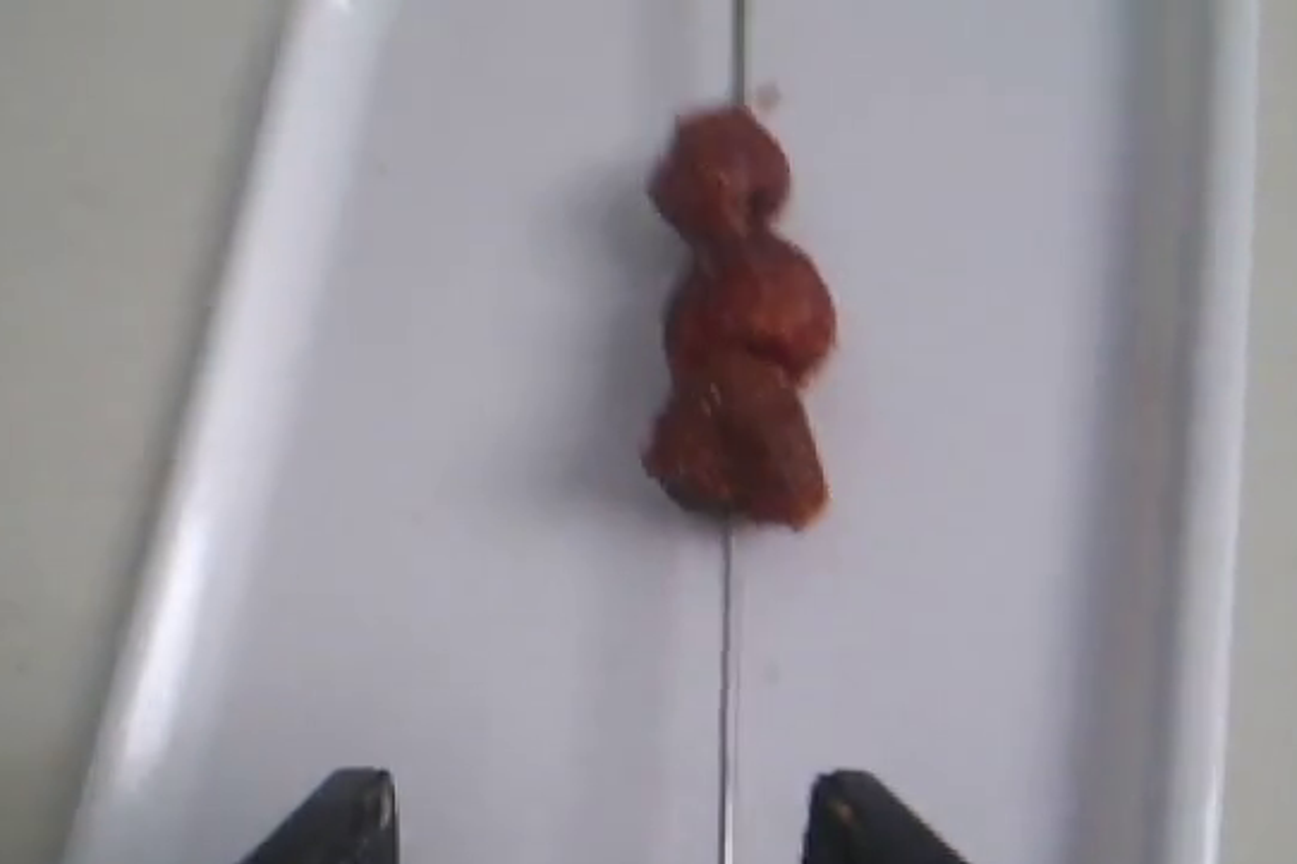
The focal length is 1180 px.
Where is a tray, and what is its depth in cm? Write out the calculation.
Location: (424, 573)
Opposite edges: (151, 554), (1228, 585)
Span in the image = √((1228 − 151)² + (585 − 554)²) = 1077 px
Actual span ≈ 19.3 cm
Depth = focal length × actual span / span in the image = 1180 × 19.3 / 1077 = 21.1 cm
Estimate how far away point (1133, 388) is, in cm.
18.4
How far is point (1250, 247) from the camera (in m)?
0.187
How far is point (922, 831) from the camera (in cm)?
10.2
